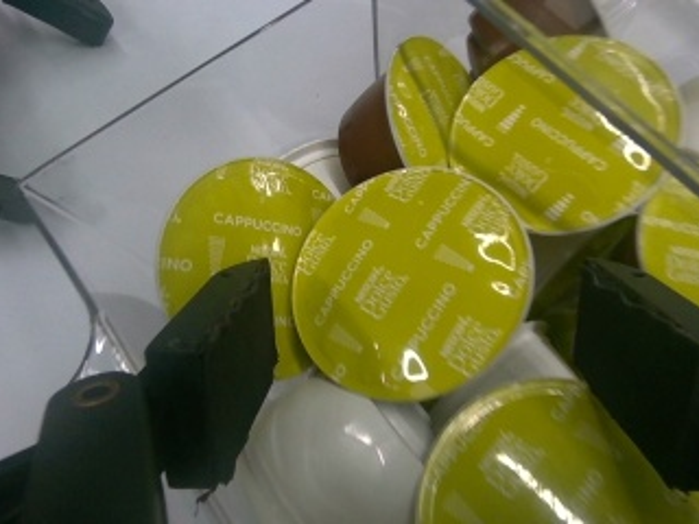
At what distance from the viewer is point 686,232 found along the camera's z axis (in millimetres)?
98

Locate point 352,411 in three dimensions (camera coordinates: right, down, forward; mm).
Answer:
(1, 30, 94)

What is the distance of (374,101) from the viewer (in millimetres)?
122

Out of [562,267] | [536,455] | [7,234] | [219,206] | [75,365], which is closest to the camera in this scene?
[536,455]

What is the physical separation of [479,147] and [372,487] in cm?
8.4

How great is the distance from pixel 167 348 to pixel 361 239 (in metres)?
0.053

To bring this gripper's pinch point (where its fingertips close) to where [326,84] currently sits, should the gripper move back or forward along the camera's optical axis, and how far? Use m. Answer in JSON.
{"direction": "forward", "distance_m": 0.117}

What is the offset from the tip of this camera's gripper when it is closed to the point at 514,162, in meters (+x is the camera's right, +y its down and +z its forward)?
(0.024, -0.033, 0.004)

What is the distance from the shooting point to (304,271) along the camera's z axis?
0.108 meters

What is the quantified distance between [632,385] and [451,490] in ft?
0.121

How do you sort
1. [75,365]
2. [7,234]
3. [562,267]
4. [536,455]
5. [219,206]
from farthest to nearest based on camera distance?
[7,234], [75,365], [562,267], [219,206], [536,455]

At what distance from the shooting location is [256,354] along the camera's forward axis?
0.081 meters

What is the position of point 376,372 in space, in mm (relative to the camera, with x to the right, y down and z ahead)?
(6, 22, 94)

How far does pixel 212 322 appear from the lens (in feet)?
0.228

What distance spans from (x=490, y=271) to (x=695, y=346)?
1.56 inches

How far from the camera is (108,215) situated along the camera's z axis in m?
0.211

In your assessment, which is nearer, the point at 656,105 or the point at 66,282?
the point at 656,105

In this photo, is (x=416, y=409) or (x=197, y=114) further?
(x=197, y=114)

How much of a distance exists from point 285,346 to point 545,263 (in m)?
0.074

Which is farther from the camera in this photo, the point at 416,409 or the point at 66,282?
the point at 66,282

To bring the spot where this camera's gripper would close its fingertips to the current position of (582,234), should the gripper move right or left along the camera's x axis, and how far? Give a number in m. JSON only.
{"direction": "right", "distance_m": 0.036}

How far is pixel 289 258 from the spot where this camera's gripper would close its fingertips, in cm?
3.2

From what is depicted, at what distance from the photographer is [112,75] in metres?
0.239

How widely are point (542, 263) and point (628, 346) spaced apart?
0.195 ft

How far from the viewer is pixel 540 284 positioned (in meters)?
0.129

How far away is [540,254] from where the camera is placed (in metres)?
0.125

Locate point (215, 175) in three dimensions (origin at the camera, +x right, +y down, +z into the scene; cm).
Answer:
(-2.9, -1.9, 10.5)
